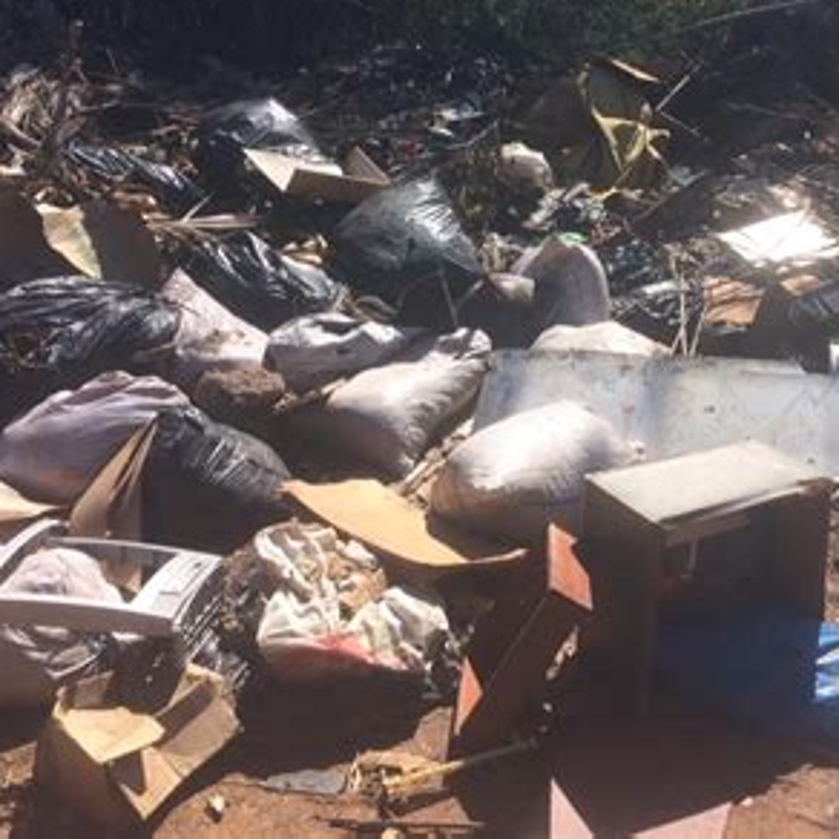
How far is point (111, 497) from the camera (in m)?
3.100
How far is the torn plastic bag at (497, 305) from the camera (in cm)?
423.4
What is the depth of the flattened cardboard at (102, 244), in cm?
404.7
